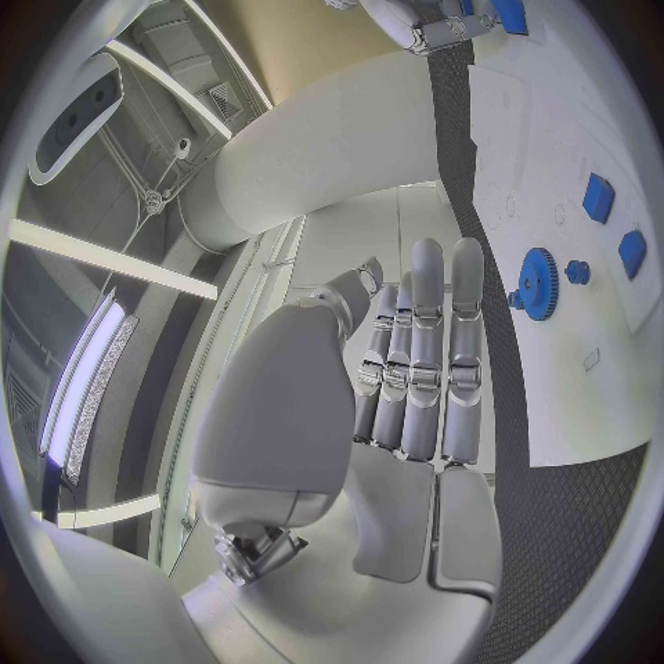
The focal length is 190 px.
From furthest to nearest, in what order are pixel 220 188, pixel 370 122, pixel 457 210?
pixel 220 188
pixel 370 122
pixel 457 210

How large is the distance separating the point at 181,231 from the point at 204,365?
107.6 centimetres

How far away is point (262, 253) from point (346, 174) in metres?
1.418

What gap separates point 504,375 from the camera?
237mm

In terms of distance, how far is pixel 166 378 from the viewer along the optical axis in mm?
1419

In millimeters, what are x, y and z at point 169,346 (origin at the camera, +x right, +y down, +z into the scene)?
(-1646, 104, 1451)

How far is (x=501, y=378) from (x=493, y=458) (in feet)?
2.596

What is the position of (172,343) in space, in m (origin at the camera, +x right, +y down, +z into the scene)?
(-1.629, 0.082, 1.475)

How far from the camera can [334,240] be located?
5.303 feet

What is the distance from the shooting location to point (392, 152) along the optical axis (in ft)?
2.596

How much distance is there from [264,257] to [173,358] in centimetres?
135.4

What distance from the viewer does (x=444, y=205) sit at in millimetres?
1263

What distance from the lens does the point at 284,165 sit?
97.7cm

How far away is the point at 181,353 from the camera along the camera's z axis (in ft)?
5.029

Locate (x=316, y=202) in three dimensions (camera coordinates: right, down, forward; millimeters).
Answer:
(-127, -700, 1144)

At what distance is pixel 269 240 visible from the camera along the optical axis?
210.1 cm

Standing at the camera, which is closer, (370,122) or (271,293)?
(370,122)

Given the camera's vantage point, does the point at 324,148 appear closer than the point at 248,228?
Yes

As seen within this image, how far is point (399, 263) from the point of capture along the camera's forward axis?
1.257 metres

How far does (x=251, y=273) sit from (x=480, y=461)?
2318 millimetres

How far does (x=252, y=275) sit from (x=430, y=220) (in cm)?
181.9

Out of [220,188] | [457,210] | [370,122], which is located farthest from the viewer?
[220,188]
